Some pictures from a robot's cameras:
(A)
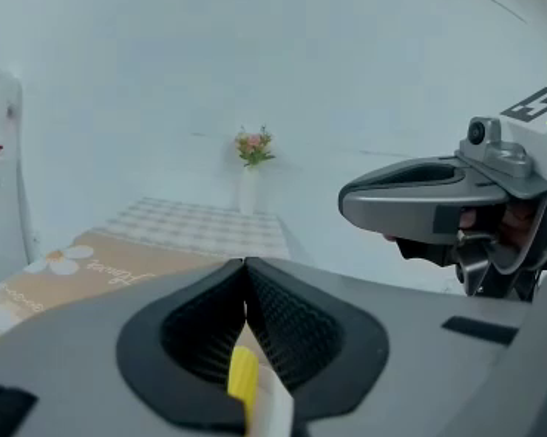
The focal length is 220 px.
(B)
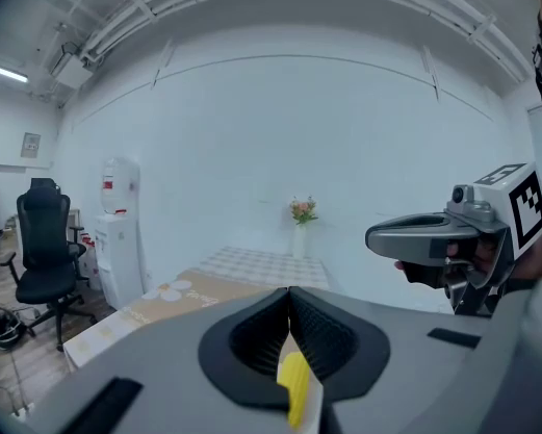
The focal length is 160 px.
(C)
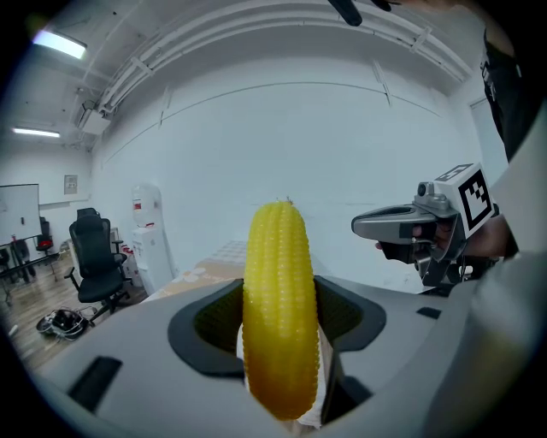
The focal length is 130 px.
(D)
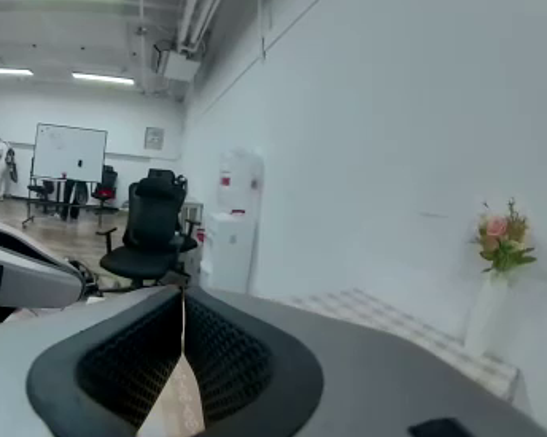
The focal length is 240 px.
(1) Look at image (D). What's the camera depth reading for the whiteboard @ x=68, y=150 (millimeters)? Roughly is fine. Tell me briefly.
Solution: Roughly 2683 mm from the viewpoint.
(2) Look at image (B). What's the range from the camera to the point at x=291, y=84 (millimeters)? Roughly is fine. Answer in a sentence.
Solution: I'd estimate 864 mm.
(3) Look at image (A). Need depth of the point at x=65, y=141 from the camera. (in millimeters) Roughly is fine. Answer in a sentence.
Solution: It's 788 mm away.
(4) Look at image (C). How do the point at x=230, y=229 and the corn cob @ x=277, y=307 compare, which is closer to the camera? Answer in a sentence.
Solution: I'd say the corn cob @ x=277, y=307.
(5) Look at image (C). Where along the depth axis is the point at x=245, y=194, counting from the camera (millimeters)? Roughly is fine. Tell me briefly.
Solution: 1034 mm, roughly.
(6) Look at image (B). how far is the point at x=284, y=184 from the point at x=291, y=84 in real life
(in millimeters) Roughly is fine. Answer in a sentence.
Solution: I get 706 mm.
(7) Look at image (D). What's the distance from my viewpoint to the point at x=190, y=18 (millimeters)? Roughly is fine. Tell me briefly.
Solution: Depth: 1781 mm.
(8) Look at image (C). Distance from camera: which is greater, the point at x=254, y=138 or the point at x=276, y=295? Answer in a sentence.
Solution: That would be the point at x=254, y=138.
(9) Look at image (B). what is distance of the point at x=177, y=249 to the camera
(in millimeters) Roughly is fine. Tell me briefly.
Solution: Depth: 1120 mm.
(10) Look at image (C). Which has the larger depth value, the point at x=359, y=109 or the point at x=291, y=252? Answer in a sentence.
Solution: The point at x=359, y=109, it's more distant.
